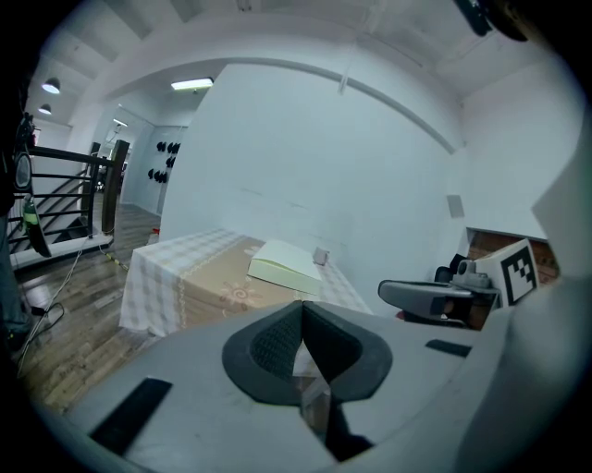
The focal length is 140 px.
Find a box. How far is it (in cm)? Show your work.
Position in the image: (287, 263)
Edge pixels: (254, 255), (320, 276)
Apparent span = √((320 - 254)² + (276 - 255)²) = 69 px
Physical span ≈ 23.1 cm
Distance = focal length · physical span / apparent span = 140 · 23.1 / 69 = 46.9 cm
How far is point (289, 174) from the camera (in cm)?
83.4
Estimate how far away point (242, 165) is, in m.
0.814
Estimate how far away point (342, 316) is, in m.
0.080
